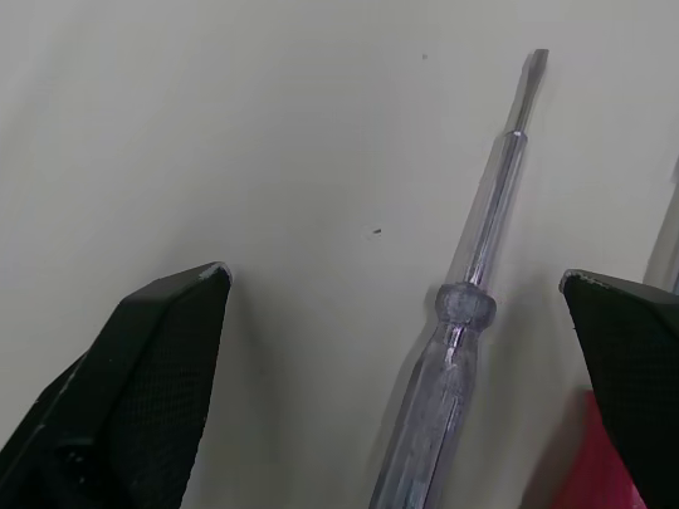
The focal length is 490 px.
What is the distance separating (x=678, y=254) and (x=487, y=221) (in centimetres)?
4.4

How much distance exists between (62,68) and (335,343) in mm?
91

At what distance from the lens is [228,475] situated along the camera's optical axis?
0.316ft

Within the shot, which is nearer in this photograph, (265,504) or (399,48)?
(265,504)

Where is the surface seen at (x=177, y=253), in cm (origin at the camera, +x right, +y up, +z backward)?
(-3.5, 0.0, -10.8)

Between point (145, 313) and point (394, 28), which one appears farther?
point (394, 28)

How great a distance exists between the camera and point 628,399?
0.075 meters

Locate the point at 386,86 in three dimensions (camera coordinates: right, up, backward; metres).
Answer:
(0.011, 0.040, -0.115)

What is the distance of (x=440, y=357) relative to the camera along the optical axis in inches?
3.89

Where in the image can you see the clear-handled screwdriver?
(460, 321)

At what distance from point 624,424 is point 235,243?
3.16 inches

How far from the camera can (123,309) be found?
7.1 centimetres

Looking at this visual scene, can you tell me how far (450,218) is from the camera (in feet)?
0.357

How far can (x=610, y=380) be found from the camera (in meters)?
0.079

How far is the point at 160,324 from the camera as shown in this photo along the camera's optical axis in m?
0.069

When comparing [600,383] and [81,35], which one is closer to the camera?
[600,383]

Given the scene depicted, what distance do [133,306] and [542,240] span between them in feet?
0.273

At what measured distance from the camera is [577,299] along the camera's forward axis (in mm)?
90
